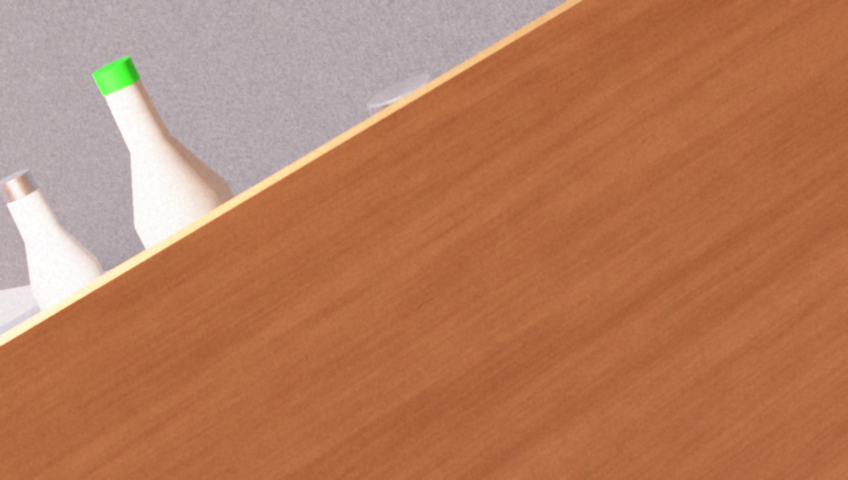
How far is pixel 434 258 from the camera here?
3.927 ft

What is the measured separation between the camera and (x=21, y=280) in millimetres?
6636

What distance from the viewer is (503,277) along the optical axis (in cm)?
122.0

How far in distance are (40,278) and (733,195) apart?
2.111 ft

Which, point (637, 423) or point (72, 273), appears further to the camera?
point (72, 273)

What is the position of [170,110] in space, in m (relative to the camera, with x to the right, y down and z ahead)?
(-0.709, -0.362, 5.766)

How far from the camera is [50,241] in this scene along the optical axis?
1.688 meters

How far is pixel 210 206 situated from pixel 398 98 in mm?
270

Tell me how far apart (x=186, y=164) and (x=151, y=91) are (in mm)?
4329

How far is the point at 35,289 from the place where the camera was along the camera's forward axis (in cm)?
169.7

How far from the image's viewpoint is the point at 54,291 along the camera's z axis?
1.686 m

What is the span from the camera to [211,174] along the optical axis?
1.514m

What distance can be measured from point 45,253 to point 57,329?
0.613 metres

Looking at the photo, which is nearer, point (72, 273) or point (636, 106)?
point (636, 106)

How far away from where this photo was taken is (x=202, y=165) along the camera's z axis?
151.4cm

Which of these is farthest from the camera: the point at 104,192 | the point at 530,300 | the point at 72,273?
the point at 104,192

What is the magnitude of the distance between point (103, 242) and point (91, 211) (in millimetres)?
106

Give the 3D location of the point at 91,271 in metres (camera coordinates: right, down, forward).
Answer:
(-0.274, 0.026, 1.697)

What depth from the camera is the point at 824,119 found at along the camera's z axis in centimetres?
133.6

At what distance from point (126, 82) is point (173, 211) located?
9.9 centimetres

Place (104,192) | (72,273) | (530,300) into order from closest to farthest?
1. (530,300)
2. (72,273)
3. (104,192)

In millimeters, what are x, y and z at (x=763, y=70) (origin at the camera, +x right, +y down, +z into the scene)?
(216, -108, 1311)
